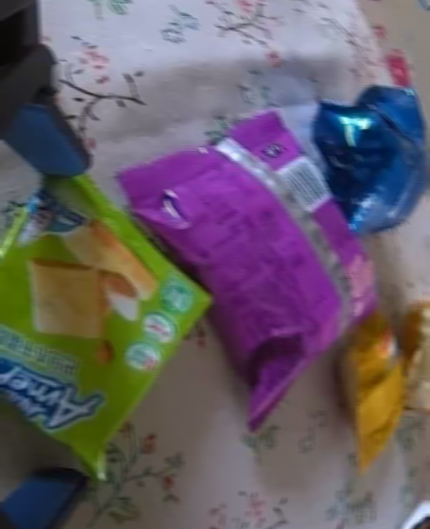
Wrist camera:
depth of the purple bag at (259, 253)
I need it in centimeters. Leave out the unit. 17.0
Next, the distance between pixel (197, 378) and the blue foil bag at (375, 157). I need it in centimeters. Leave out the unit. 12.5
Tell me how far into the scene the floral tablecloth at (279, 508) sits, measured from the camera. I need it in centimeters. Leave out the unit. 20.3
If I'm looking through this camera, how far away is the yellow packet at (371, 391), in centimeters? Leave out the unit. 22.2
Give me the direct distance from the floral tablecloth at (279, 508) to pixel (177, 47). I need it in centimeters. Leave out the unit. 21.5
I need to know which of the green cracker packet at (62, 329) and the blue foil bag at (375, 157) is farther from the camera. blue foil bag
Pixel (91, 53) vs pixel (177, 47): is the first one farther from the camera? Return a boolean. false
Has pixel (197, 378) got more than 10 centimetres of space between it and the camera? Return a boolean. true
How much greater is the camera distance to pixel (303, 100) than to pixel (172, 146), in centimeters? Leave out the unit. 6.0
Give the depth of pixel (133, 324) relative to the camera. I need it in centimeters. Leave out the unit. 14.6
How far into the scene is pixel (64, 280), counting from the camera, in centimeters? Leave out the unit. 13.9
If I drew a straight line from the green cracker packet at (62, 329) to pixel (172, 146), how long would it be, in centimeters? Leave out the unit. 8.7
